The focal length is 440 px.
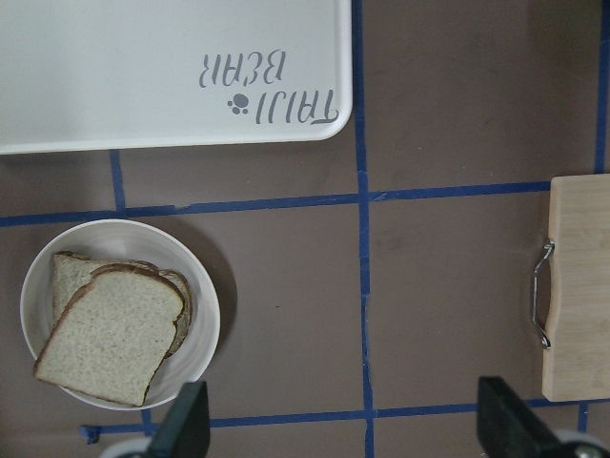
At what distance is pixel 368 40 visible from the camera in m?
0.421

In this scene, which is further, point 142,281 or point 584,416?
point 584,416

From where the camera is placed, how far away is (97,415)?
490 millimetres

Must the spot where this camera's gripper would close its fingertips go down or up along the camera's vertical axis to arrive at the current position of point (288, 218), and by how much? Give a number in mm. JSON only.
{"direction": "up", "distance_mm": 69}

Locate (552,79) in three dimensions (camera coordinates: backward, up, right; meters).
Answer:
(-0.427, 0.144, 0.237)

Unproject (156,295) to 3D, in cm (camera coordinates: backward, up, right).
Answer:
(-42.9, -6.4, -14.5)

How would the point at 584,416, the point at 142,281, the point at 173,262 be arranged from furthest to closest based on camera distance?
the point at 584,416 > the point at 173,262 > the point at 142,281

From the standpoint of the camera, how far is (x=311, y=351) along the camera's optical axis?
474 mm

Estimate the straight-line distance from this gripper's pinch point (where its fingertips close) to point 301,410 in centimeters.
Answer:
35.6

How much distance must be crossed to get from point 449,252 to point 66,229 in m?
0.393

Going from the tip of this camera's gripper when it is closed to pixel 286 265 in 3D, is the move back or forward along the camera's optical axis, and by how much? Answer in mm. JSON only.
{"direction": "forward", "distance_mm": 299}

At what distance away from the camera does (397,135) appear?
0.436m

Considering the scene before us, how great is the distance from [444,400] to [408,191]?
0.233m

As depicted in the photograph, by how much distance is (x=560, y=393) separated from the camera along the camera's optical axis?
46.6 centimetres

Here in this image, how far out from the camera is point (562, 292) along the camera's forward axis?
448 mm

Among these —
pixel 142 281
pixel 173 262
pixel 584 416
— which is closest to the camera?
pixel 142 281

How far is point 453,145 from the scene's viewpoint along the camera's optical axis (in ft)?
1.437

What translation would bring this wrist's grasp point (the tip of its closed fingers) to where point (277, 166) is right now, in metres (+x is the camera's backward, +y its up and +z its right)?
(-0.281, 0.120, -0.041)

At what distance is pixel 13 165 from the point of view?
1.449ft

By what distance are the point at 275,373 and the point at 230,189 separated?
0.203 meters

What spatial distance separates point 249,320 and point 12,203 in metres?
0.268

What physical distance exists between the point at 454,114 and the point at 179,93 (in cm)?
26.7

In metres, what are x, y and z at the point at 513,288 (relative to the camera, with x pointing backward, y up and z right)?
(-0.462, -0.062, 0.215)

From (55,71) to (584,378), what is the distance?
2.025ft

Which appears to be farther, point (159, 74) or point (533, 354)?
point (533, 354)

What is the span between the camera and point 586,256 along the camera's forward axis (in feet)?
1.448

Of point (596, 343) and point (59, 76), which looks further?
point (596, 343)
